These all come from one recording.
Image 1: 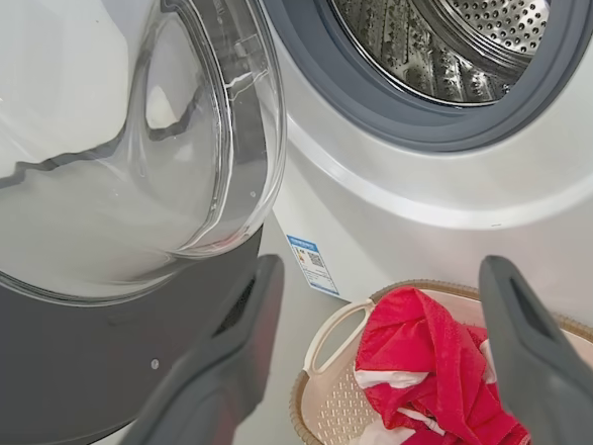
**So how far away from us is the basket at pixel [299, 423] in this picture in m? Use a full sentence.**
The camera sees the basket at pixel [299, 423] at a depth of 0.475 m.

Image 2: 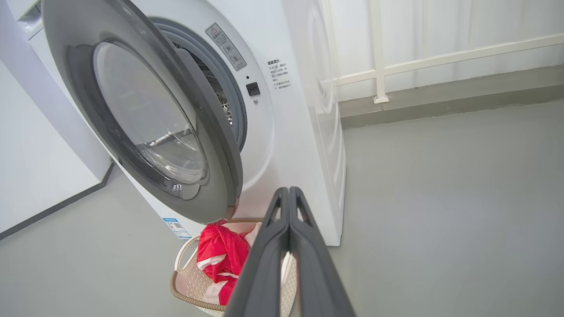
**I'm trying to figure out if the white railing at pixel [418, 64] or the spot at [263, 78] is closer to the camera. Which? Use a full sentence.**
Of the white railing at pixel [418, 64] and the spot at [263, 78], the shallower in depth is the spot at [263, 78].

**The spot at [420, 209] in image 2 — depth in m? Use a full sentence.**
Measured from the camera, the spot at [420, 209] in image 2 is 0.628 m away.

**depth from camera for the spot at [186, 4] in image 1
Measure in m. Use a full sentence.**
The picture puts the spot at [186, 4] in image 1 at a depth of 0.352 m.

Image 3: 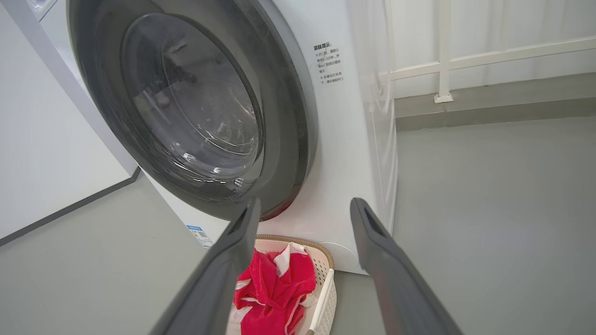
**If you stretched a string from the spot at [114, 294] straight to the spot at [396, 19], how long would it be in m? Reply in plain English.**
Straight-line distance, the spot at [114, 294] to the spot at [396, 19]: 1.526 m.

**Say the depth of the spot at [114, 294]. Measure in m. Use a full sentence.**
The depth of the spot at [114, 294] is 0.766 m.

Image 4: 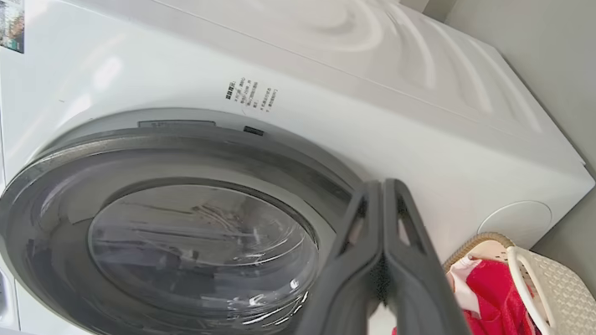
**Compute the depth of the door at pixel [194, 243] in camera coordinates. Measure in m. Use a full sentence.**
Along the camera's viewing axis, the door at pixel [194, 243] is 0.636 m out.

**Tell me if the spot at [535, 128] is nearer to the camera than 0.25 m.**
No

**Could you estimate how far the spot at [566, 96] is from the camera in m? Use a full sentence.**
In this image, the depth of the spot at [566, 96] is roughly 0.602 m.

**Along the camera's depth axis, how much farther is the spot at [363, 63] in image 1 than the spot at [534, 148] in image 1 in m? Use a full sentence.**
Compared with the spot at [534, 148] in image 1, the spot at [363, 63] in image 1 is farther from the lens by 0.147 m.

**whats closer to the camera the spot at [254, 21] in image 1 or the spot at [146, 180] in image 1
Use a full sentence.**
Between the spot at [254, 21] in image 1 and the spot at [146, 180] in image 1, the one closer to the camera is the spot at [146, 180] in image 1.

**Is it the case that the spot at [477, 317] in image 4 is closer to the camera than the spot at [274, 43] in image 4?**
No

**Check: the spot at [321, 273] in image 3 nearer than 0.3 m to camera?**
No

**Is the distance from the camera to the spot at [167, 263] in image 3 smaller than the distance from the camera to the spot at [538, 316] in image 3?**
No

